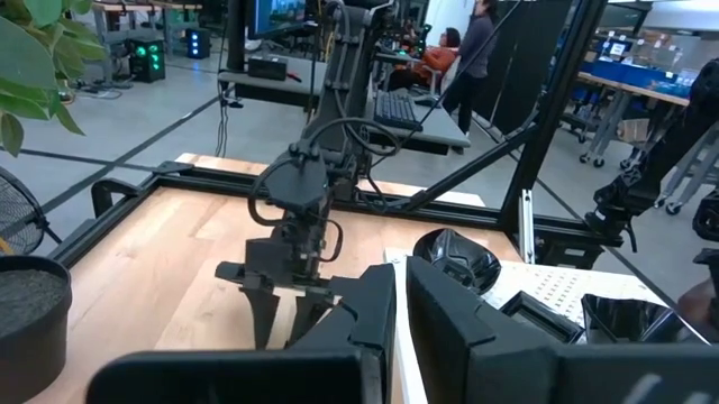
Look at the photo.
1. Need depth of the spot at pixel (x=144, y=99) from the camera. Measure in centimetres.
That's 400.0 cm.
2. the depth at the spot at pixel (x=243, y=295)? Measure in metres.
Depth: 0.497 m.
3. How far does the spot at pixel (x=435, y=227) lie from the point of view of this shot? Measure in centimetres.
Somewhere near 75.8 cm.
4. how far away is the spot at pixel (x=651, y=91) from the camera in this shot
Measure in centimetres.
I'd say 351.1 cm.
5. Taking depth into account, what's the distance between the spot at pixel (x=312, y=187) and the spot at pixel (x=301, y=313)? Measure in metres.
0.142 m or so.
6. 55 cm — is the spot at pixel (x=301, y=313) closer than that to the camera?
Yes.
